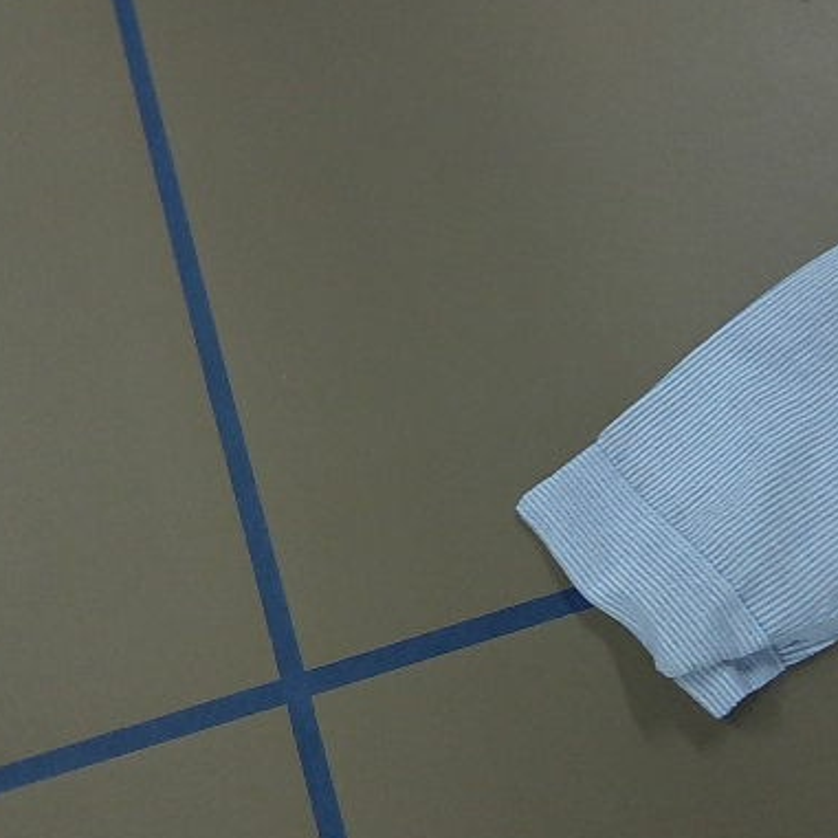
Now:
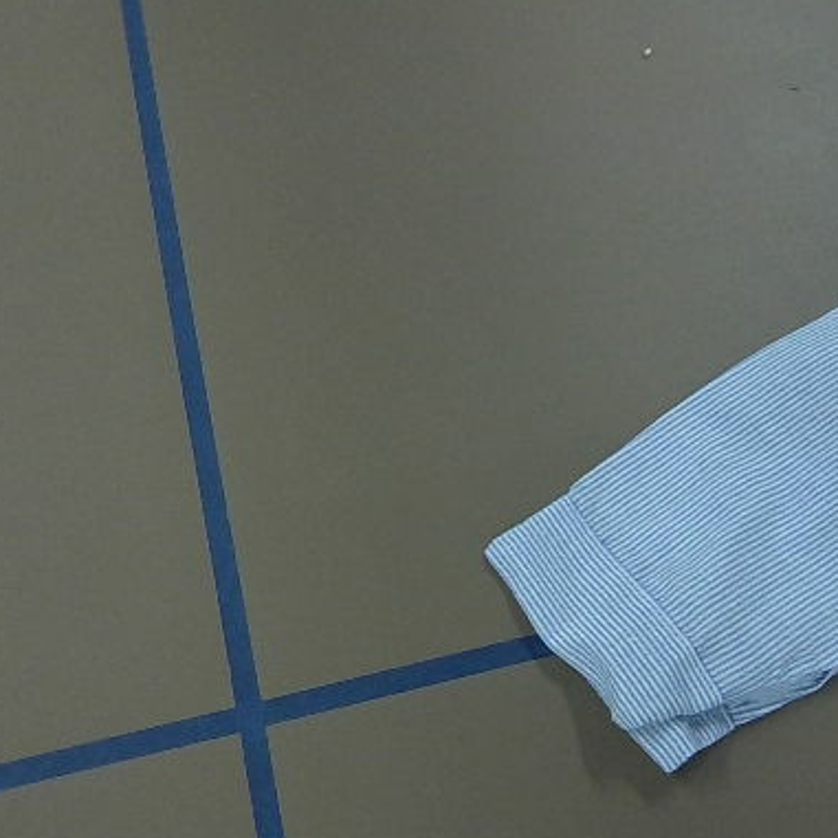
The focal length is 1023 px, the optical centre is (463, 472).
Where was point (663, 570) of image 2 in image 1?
[699, 513]
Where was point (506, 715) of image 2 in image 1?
[550, 671]
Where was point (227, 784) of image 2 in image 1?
[278, 756]
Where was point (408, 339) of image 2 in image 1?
[424, 299]
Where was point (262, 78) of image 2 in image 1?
[258, 46]
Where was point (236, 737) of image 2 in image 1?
[284, 708]
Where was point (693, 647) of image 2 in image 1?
[735, 590]
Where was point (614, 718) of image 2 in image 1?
[658, 666]
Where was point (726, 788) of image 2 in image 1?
[779, 729]
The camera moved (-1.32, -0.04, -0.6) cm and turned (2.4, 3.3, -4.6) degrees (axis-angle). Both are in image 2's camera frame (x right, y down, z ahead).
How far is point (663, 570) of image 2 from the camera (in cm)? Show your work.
In image 1: (699, 513)
Lens distortion: small
With the camera's turn undone = (699, 513) rotated by (-2.4, -3.3, 4.6) degrees = (633, 572)
Disparity in x = 633 - 663 = -30 px
Pixels from centre = 633 - 463 = 170 px
Depth = (focal length · move right - pixels from centre · move ahead) / disparity = (1023 · (-1.32) - 170 · (-0.6)) / (-30) = (-1350.36 - (-102)) / (-30) = -1248.36 / (-30) = 41.6 cm
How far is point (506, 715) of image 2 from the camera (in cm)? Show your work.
In image 1: (550, 671)
Lens distortion: small
With the camera's turn undone = (550, 671) rotated by (-2.4, -3.3, 4.6) degrees = (473, 719)
Disparity in x = 473 - 506 = -33 px
Pixels from centre = 473 - 463 = 10 px
Depth = (focal length · move right - pixels from centre · move ahead) / disparity = (1023 · (-1.32) - 10 · (-0.6)) / (-33) = (-1350.36 - (-6)) / (-33) = -1344.36 / (-33) = 40.7 cm
